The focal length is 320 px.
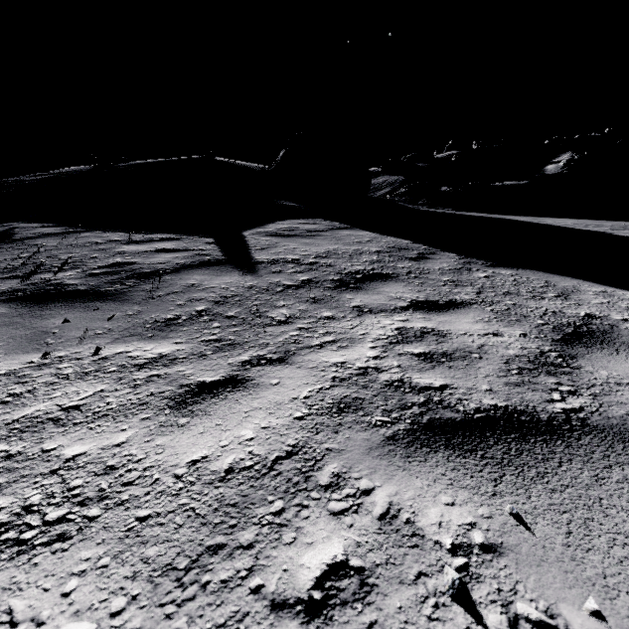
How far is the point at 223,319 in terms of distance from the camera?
9.48ft

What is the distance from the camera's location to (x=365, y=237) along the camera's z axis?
647cm

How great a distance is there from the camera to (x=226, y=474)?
109cm

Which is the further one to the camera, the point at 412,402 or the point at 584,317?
the point at 584,317

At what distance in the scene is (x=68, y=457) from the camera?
1.22 m

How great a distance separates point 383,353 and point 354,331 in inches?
18.4

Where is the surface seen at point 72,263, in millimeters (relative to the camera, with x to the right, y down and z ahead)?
(-3478, -727, 4557)

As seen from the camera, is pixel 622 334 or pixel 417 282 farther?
pixel 417 282

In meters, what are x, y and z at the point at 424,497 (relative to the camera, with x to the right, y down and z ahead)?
(0.36, 0.59, 1.03)

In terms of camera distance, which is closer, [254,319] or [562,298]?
[254,319]

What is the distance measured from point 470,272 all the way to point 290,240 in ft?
10.6

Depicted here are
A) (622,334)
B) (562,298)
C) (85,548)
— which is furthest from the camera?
(562,298)

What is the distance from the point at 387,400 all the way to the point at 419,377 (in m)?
0.34

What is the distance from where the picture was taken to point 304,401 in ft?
5.01

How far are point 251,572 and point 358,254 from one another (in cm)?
467

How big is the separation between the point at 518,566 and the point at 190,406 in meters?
1.35

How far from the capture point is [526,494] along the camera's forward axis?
41.2 inches

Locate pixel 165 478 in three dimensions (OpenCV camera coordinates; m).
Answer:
(-0.51, 0.56, 1.09)

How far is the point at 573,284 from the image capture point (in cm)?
376

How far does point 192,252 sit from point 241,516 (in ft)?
15.3

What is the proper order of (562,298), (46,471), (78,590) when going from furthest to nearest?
1. (562,298)
2. (46,471)
3. (78,590)

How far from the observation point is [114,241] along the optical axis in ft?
18.5

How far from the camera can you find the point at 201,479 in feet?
3.52
